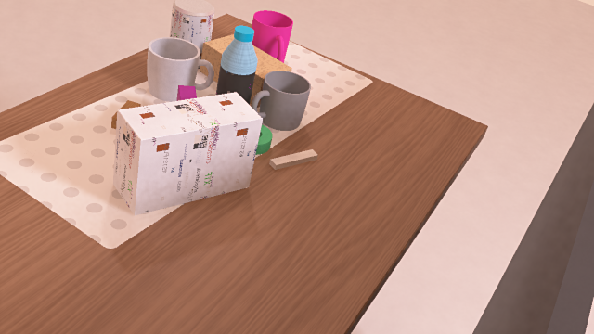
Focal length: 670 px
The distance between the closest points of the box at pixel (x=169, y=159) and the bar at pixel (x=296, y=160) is 2.4 inches.
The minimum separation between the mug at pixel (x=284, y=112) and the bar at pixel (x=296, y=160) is 2.6 inches.
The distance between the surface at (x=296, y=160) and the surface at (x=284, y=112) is 3.8 inches.
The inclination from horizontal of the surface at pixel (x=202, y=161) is 90 deg.
